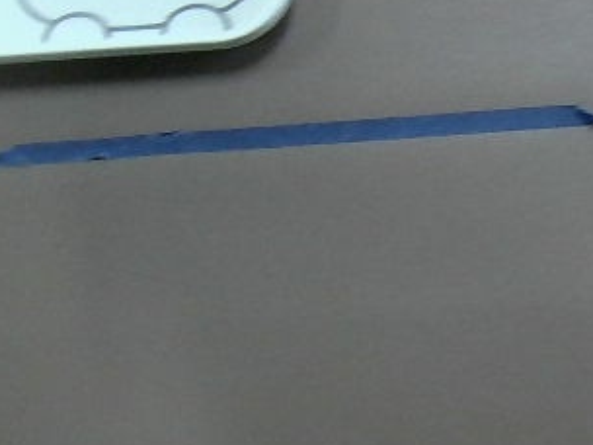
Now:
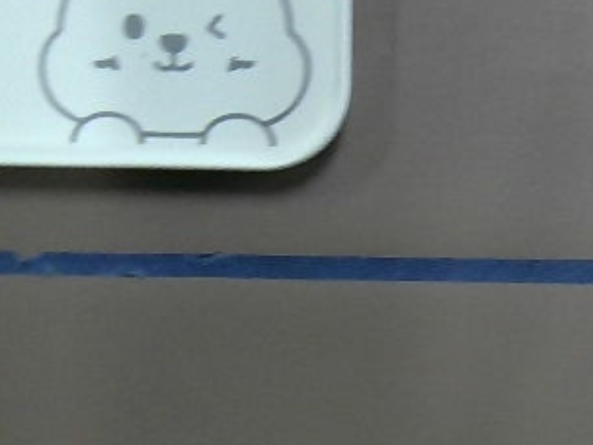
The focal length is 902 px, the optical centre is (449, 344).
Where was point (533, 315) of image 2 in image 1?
[476, 161]
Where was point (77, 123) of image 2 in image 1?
[48, 25]
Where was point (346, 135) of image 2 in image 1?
[295, 16]
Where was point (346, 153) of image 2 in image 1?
[295, 33]
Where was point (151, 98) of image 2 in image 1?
out of view
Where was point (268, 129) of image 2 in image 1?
[223, 15]
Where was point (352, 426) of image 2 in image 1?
[311, 279]
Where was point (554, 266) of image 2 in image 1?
[492, 116]
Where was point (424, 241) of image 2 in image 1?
[370, 103]
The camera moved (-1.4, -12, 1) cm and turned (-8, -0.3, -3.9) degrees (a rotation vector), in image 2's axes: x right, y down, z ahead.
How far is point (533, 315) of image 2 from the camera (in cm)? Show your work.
Same point in image 1: (476, 161)
Lens distortion: small
Corrected for the turn = (476, 161) rotated by (8, 0.3, 3.9) degrees = (499, 28)
Parallax in y = 28 - 315 = -287 px
Pixels from centre = 28 - 344 = -316 px
Depth = (focal length · move down - pixels from centre · move ahead) / parallax = (902 · (-12) - (-316) · 1) / (-287) = (-10824 - (-316)) / (-287) = -10508 / (-287) = 36.6 cm
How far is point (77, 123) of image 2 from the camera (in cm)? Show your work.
Same point in image 1: (48, 25)
Lens distortion: small
Corrected for the turn = (48, 25) rotated by (8, 0.3, 3.9) degrees = (56, -153)
Parallax in y = -153 - 123 = -276 px
Pixels from centre = -153 - 344 = -497 px
Depth = (focal length · move down - pixels from centre · move ahead) / parallax = (902 · (-12) - (-497) · 1) / (-276) = (-10824 - (-497)) / (-276) = -10327 / (-276) = 37.4 cm
